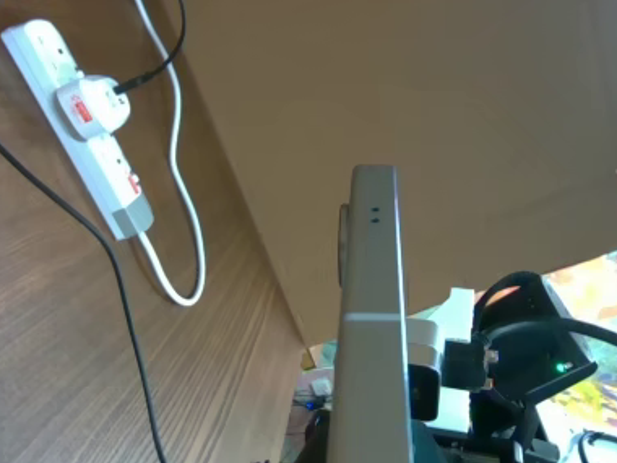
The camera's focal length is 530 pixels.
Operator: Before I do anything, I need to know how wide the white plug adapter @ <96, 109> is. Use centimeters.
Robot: approximately 4.6 centimeters
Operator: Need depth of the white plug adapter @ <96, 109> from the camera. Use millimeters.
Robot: approximately 450 millimeters
